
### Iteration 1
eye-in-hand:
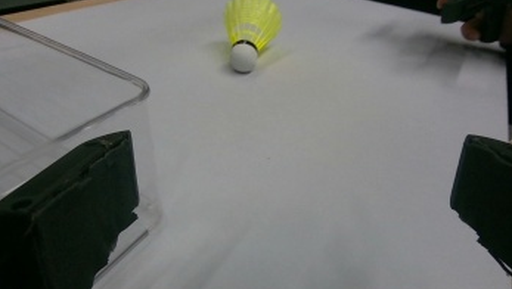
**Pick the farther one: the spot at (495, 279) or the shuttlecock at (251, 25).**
shuttlecock at (251, 25)


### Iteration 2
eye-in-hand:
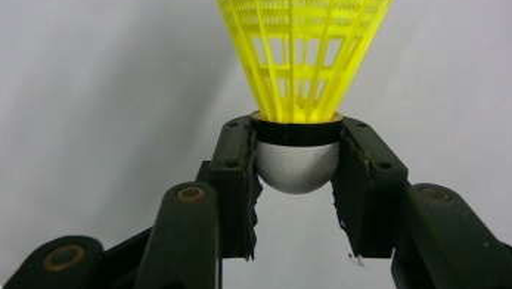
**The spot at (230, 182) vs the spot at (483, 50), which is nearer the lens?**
spot at (230, 182)

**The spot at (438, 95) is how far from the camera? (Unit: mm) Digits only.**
194


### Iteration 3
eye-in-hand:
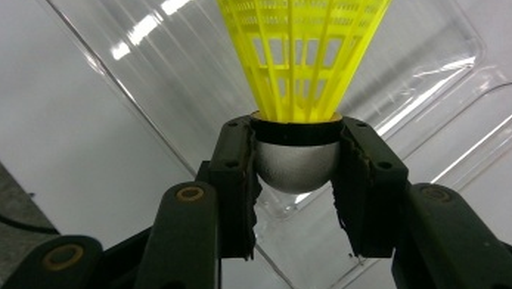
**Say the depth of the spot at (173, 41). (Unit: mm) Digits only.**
163

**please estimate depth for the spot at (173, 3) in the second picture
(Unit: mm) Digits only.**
181

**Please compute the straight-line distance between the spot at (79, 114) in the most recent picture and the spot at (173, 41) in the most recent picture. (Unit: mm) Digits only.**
60

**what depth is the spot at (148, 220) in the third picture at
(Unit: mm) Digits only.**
173

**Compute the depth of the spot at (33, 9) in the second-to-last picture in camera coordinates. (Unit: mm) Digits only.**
176

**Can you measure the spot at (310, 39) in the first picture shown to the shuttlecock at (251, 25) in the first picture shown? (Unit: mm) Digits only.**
113

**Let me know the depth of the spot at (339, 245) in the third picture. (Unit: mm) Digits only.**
182

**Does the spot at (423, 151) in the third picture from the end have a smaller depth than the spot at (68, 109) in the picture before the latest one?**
nope

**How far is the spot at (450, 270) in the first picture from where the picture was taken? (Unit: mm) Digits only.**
167

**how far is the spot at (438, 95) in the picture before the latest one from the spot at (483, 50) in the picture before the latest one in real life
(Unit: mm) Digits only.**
41

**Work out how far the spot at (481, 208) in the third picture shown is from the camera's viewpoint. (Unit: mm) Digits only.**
187

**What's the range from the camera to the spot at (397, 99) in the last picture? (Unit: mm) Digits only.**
175

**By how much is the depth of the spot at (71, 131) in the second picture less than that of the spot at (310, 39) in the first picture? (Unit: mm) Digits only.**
220

